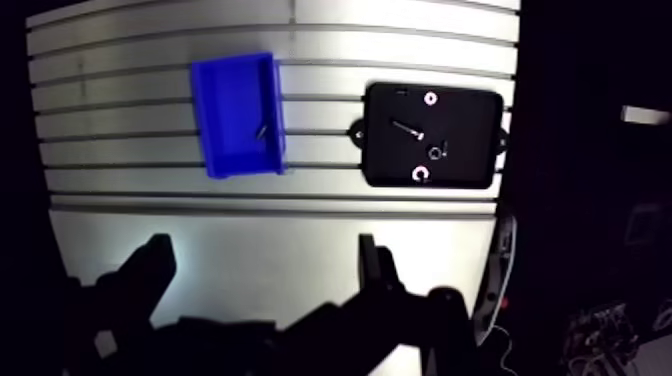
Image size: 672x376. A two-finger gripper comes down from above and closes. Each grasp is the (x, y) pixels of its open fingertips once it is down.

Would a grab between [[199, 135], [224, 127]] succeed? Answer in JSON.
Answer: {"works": true}

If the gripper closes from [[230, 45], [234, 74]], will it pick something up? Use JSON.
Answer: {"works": true}

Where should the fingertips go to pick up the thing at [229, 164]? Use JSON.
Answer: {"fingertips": [[189, 101], [224, 96]]}

